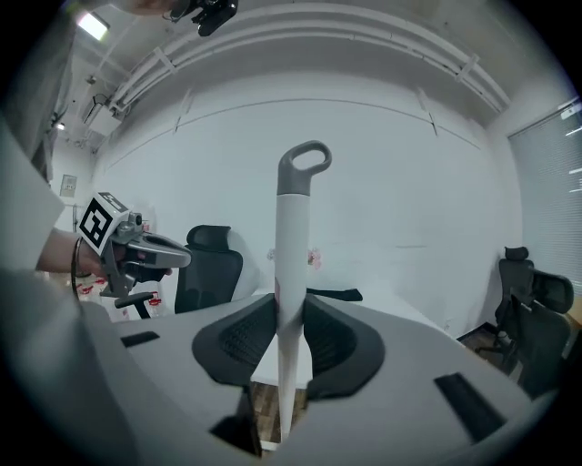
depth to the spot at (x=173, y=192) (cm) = 88.5
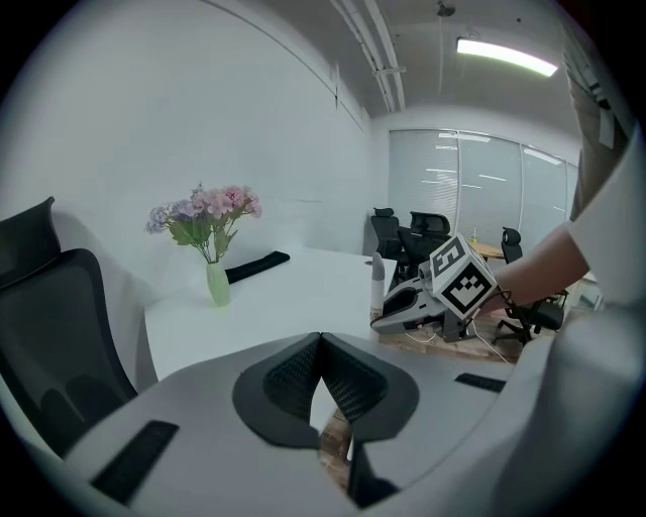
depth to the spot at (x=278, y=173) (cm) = 70.3
